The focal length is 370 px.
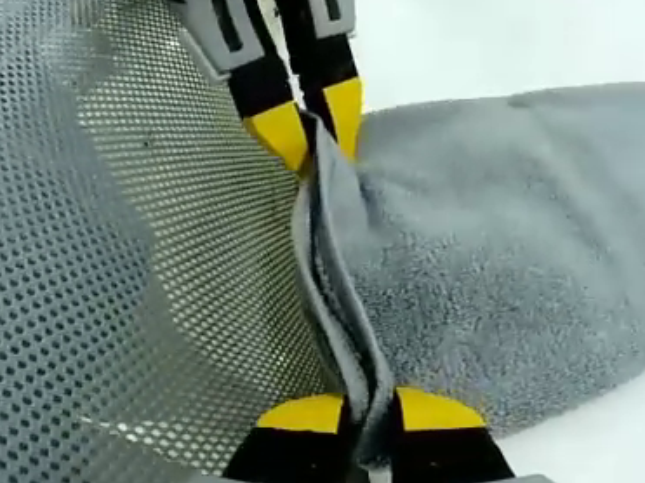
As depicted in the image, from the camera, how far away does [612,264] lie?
0.136 m

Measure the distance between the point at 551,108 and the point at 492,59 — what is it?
0.100m

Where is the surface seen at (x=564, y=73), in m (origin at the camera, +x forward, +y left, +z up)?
(0.242, -0.205, 0.145)

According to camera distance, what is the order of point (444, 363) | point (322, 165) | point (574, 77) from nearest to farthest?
point (444, 363) < point (322, 165) < point (574, 77)

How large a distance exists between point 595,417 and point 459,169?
137mm

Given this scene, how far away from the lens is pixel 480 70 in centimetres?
24.7

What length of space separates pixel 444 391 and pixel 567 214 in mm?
110

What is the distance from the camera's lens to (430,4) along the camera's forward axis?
0.336m

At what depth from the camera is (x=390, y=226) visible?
157 mm

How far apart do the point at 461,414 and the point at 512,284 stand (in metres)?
0.072

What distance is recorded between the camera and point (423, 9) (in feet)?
1.067

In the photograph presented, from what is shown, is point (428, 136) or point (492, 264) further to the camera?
point (428, 136)

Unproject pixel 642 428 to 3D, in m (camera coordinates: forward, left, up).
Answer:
(0.099, -0.136, -0.085)

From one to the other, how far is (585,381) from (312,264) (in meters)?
0.120

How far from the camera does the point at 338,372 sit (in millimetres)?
117

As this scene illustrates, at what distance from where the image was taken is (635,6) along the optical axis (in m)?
0.404

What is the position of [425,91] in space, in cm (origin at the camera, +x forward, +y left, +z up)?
(23.4, -7.0, 10.5)

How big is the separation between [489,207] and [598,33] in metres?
0.372

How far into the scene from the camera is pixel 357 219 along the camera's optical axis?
0.158 m

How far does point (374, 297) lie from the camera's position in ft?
0.457

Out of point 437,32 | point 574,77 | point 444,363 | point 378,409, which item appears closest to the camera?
point 378,409

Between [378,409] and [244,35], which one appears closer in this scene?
[378,409]

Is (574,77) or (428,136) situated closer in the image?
(428,136)
